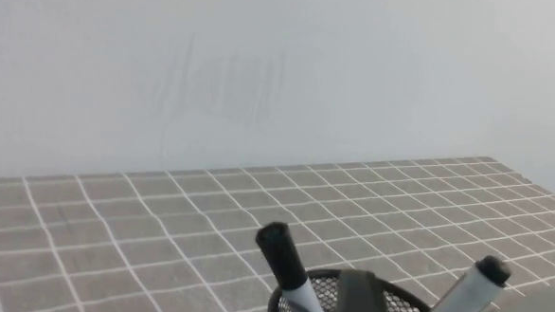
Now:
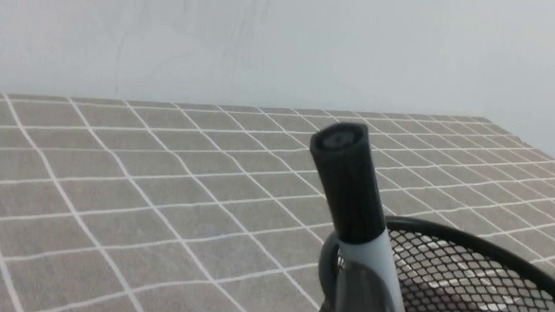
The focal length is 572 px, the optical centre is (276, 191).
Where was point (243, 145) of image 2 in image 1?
[261, 202]
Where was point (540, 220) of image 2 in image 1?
[518, 252]
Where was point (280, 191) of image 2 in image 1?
hidden
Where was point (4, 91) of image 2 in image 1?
[75, 173]
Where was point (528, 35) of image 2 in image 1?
[522, 82]
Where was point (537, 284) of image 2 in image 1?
[417, 308]
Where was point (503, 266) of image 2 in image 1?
[400, 299]
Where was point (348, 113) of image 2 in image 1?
[356, 164]
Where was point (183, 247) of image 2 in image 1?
[207, 289]
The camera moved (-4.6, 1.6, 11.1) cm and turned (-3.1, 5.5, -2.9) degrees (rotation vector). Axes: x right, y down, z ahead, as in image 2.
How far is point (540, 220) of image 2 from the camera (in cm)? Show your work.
In image 1: (518, 252)
Lens distortion: small
Corrected for the turn = (518, 252) rotated by (3.1, -5.5, 2.9) degrees = (452, 230)
Shift in x = 452 - 540 = -88 px
Pixels from centre = 452 - 276 = 176 px
Depth = (focal length * move right - pixels from centre * move ahead) / shift = (572 * (-4.6) - 176 * 11.1) / (-88) = (-2631.2 - 1953.6) / (-88) = -4584.8 / (-88) = 52.1 cm
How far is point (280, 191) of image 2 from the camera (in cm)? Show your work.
In image 1: hidden, so can't triangulate
Depth by eye: about 42.7 cm
